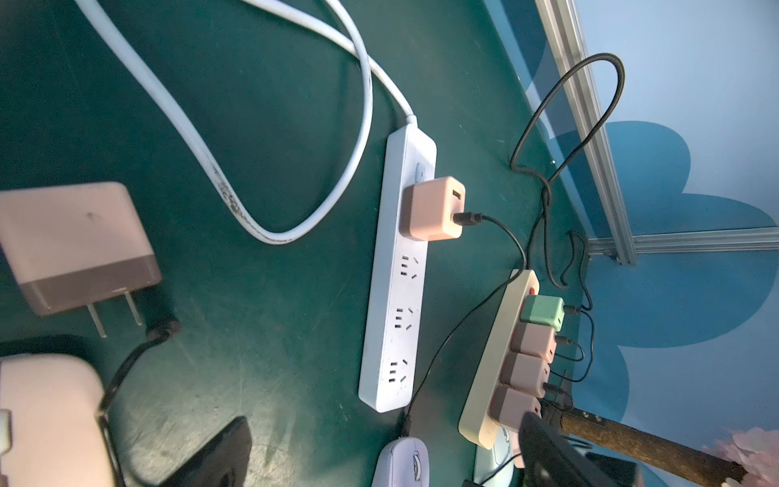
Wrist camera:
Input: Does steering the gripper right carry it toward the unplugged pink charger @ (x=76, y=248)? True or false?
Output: false
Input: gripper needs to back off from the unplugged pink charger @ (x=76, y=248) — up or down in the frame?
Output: down
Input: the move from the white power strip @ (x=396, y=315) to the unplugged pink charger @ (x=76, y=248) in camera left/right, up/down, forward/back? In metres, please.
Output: 0.133 m left / 0.047 m up / 0.119 m back
